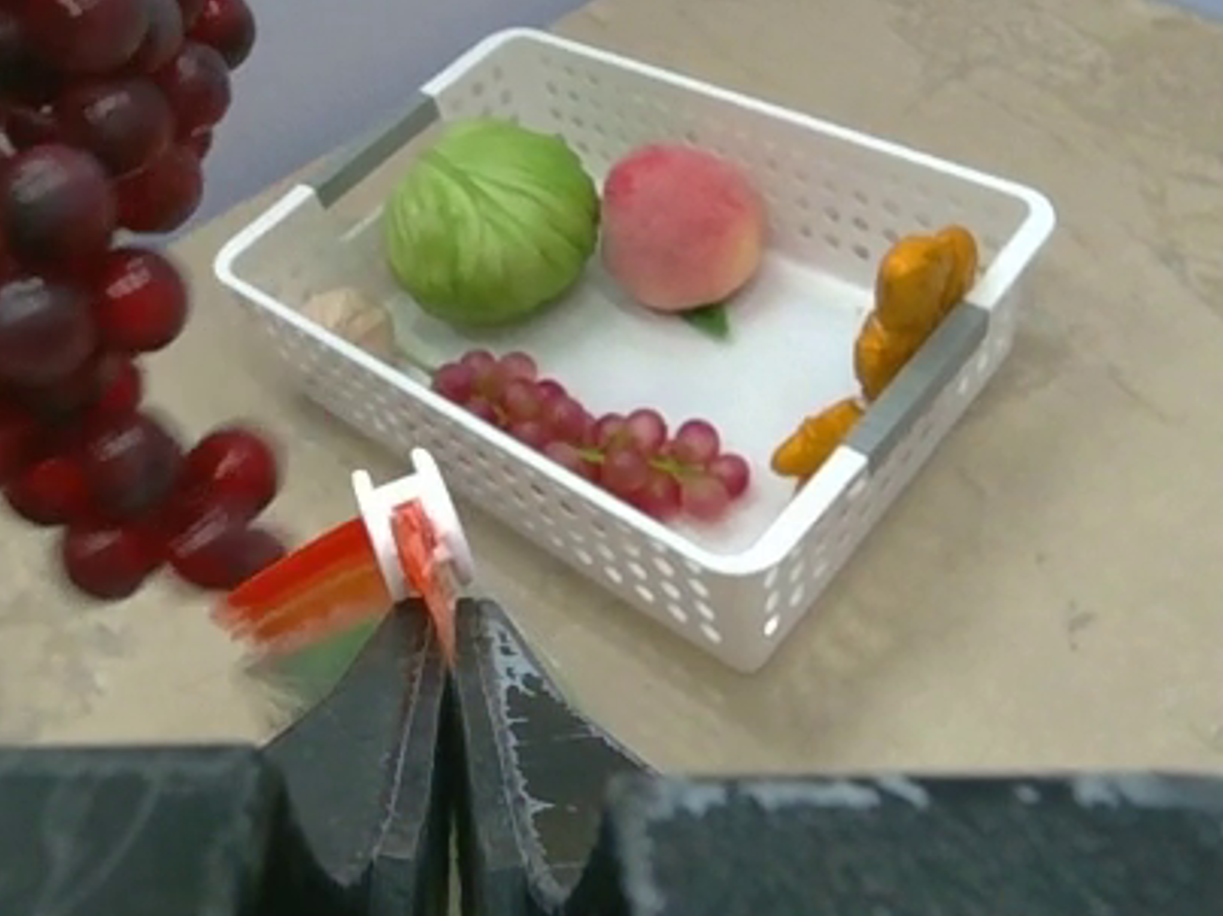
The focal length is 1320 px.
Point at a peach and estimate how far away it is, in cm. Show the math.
Pixel: (684, 219)
Opposite edges: (682, 147), (682, 310)
Apparent size = 310 - 147 = 163 px
Physical size ≈ 7.3 cm
Depth = focal length × physical size / apparent size = 1320 × 7.3 / 163 = 59.1 cm
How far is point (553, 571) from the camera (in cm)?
53.3
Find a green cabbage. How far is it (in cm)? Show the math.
Pixel: (496, 195)
Opposite edges: (416, 301), (568, 148)
Apparent size = √((568 - 416)² + (301 - 148)²) = 216 px
Physical size ≈ 9.8 cm
Depth = focal length × physical size / apparent size = 1320 × 9.8 / 216 = 59.9 cm
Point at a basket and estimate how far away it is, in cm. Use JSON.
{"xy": [726, 580], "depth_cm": 42.6}
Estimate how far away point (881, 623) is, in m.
0.484
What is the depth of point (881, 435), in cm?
44.1
